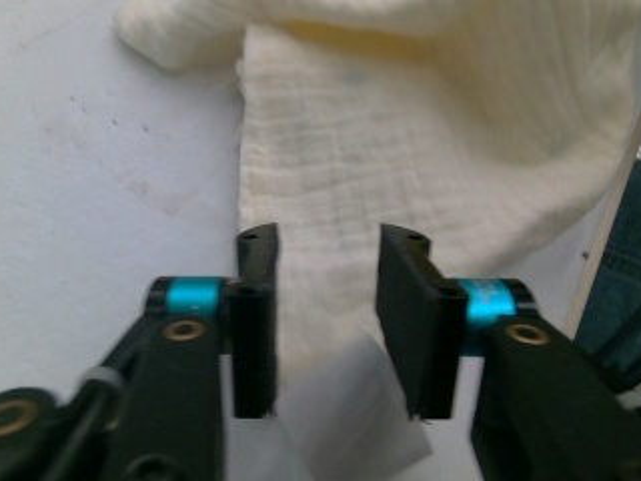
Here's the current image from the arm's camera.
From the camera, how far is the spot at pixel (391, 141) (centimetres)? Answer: 18.6cm.
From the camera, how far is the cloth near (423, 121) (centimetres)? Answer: 19.3cm.
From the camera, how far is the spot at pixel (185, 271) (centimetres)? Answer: 15.2cm.
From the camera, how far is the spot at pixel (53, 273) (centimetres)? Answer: 14.5cm.
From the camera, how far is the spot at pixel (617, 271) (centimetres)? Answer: 27.7cm.
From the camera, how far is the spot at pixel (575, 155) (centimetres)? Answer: 19.0cm.
